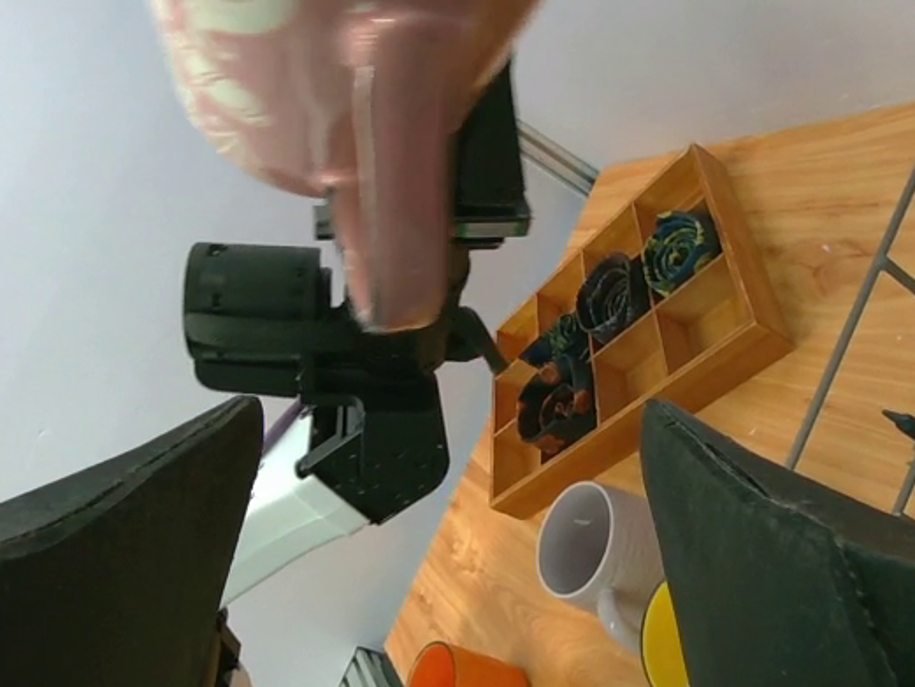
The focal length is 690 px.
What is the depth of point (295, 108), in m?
0.136
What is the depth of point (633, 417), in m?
0.600
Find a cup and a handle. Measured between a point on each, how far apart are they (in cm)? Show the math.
Cup: pixel (606, 568), depth ≈ 48.5 cm
Handle: pixel (626, 633), depth ≈ 46.3 cm
Gap across the image ≈ 3.8 cm
Depth gap = 48.5 - 46.3 = 2.2 cm
Total distance = √(gap across the image² + depth gap²) = √(3.8² + 2.2²) = 4.4 cm
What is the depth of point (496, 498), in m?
0.718
